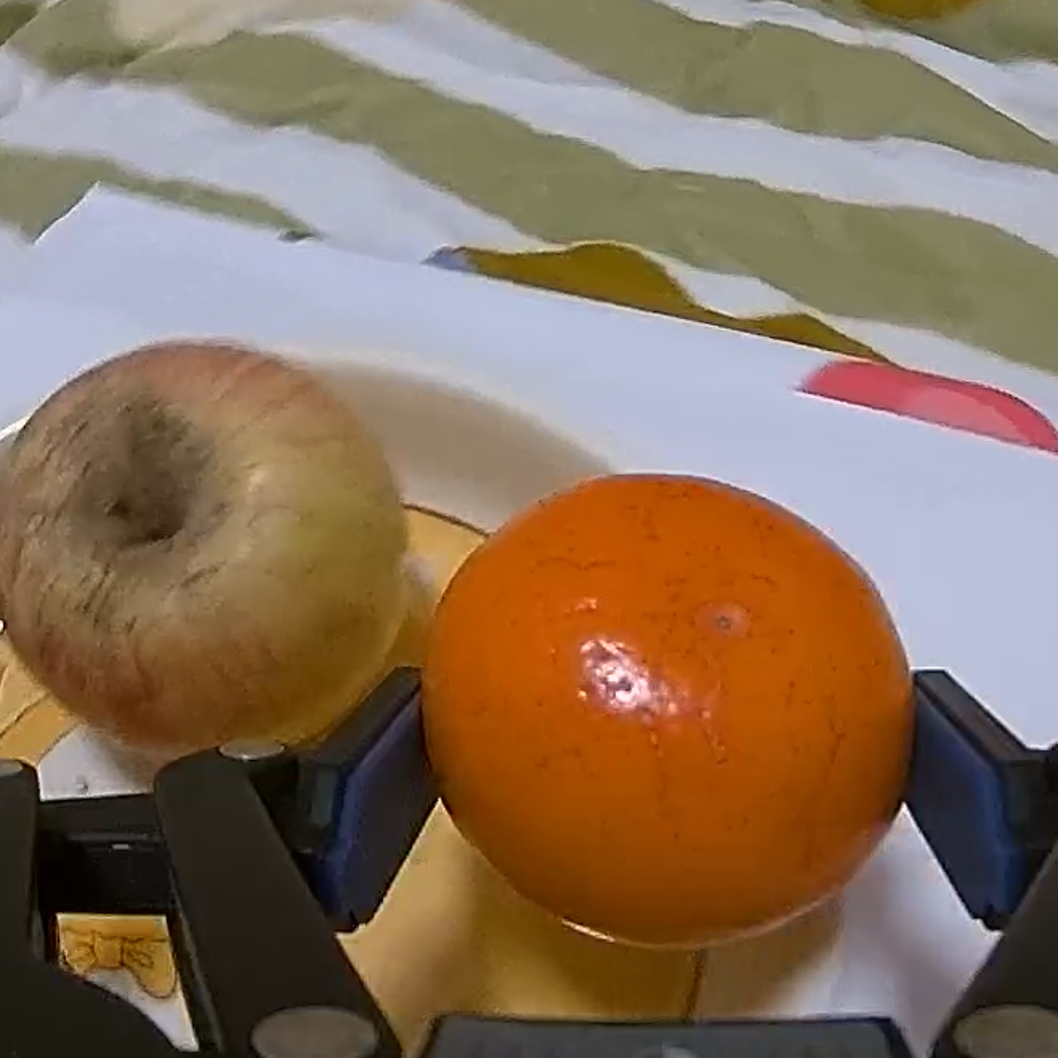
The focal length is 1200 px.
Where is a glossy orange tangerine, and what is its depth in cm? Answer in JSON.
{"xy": [667, 707], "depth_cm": 11.6}
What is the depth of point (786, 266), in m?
0.577
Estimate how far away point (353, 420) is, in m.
0.193
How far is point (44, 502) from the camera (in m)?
0.172
